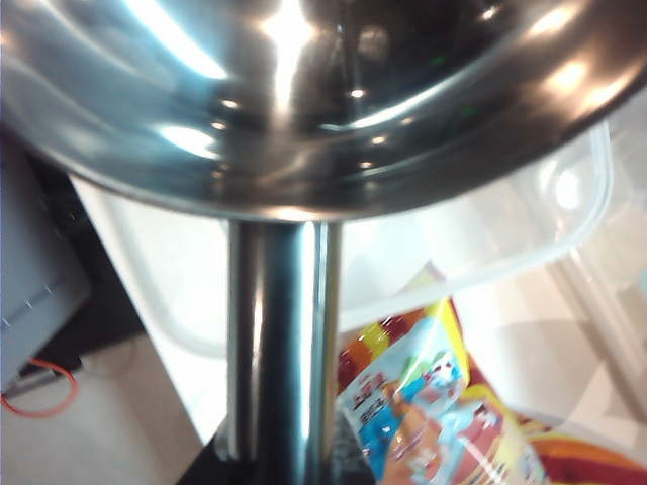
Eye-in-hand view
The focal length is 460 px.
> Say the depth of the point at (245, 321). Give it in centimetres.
6.9 cm
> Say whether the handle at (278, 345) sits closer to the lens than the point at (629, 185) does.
yes
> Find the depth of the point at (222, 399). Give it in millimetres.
243 mm
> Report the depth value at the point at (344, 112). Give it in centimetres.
10.8 cm
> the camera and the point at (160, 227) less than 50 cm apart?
yes
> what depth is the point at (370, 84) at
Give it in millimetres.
109 mm
